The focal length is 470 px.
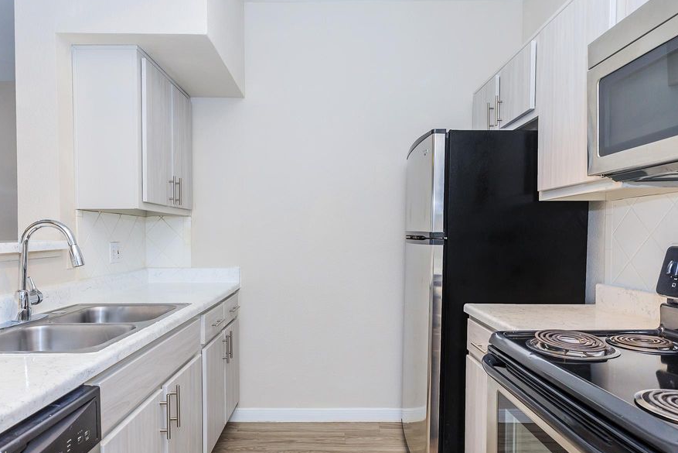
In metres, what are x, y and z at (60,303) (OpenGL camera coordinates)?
(-1.18, -0.33, -1.97)

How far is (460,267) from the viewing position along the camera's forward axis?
2069mm

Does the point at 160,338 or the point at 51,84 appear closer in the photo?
the point at 160,338

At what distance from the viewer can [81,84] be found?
7.29 ft

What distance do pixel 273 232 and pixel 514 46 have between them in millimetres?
1944

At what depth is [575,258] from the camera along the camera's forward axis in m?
2.10

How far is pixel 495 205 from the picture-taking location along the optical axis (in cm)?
207

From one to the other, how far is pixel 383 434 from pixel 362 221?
1318mm

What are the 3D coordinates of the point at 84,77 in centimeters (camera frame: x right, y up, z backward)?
(-118, 68, -222)

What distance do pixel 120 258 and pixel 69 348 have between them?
1.05 metres

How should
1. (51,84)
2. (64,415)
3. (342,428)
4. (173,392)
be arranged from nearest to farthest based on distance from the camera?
(64,415), (173,392), (51,84), (342,428)

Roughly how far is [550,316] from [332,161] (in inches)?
66.6

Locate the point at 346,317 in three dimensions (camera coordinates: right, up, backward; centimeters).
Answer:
(5, -60, -299)

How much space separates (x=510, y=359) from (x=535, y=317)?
0.46 meters

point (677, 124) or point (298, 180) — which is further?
point (298, 180)

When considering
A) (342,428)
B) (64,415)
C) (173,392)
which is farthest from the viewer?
(342,428)

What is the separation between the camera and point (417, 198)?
2332mm

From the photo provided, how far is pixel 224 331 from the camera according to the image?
2.56 meters

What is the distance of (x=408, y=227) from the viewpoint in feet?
8.55

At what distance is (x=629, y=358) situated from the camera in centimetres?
114

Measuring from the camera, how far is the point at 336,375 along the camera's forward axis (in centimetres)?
298

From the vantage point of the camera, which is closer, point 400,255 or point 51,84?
point 51,84

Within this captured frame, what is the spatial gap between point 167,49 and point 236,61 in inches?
22.4
